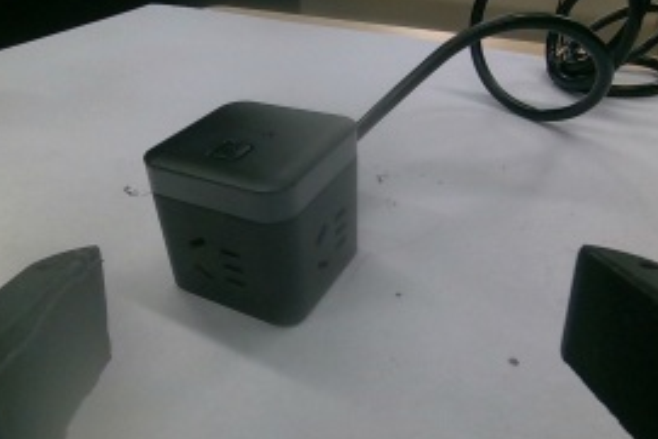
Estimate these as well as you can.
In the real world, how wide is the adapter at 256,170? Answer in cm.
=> 7.3 centimetres
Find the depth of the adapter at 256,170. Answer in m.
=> 0.165 metres
